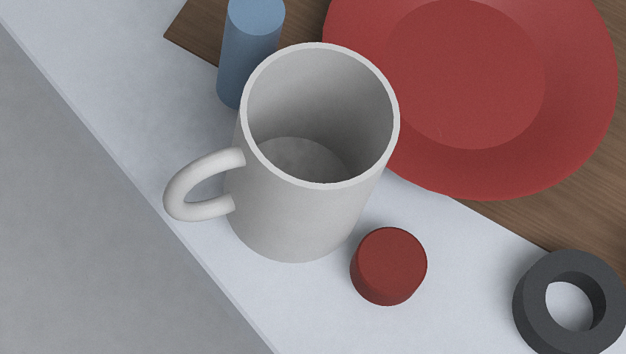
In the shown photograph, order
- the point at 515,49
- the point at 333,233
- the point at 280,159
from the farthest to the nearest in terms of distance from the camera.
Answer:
the point at 515,49 > the point at 280,159 > the point at 333,233

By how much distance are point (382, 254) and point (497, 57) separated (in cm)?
14.3

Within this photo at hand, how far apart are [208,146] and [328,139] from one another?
0.210 ft

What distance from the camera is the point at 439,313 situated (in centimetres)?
64.0

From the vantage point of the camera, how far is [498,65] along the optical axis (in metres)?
0.691

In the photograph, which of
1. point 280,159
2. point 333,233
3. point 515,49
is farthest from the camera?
point 515,49

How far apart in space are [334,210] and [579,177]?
0.571 feet

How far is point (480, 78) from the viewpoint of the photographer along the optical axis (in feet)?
2.253

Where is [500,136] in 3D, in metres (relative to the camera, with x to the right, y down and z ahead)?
(0.102, -0.022, 0.675)

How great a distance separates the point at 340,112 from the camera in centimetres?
61.8

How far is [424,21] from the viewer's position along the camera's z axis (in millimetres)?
695

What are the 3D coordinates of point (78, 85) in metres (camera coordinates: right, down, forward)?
(-0.125, -0.048, 0.659)

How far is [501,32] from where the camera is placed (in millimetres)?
700

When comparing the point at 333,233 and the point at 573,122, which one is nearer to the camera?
the point at 333,233

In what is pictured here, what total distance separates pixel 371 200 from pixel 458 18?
0.121m

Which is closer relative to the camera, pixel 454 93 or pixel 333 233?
pixel 333 233

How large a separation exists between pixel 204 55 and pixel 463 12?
0.149 meters

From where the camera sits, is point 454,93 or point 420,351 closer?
point 420,351

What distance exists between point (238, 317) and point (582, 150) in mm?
203

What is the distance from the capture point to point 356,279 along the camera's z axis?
2.059 feet

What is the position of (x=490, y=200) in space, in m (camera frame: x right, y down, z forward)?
(0.092, 0.012, 0.642)

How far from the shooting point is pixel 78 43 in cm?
66.8

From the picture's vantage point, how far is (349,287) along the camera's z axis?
63.8cm
